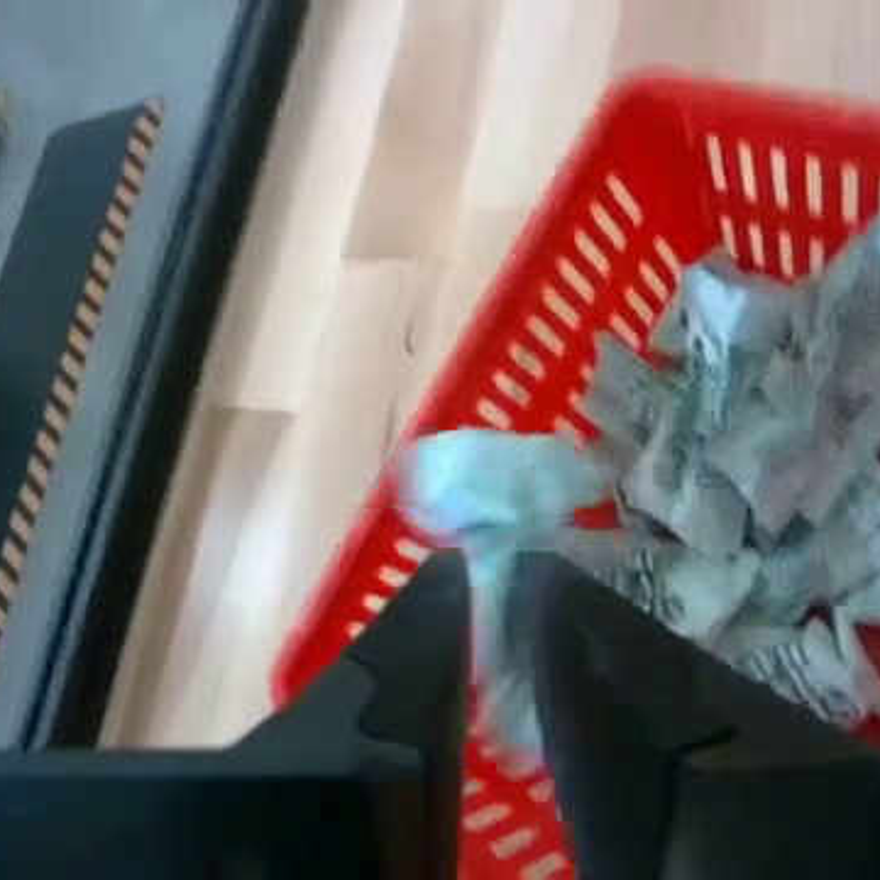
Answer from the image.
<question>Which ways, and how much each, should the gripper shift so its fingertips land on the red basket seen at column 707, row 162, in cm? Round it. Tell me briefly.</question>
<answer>It's 5 cm right, 6 cm up and 8 cm forward.</answer>
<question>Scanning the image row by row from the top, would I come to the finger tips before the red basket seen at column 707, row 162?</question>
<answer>No.</answer>
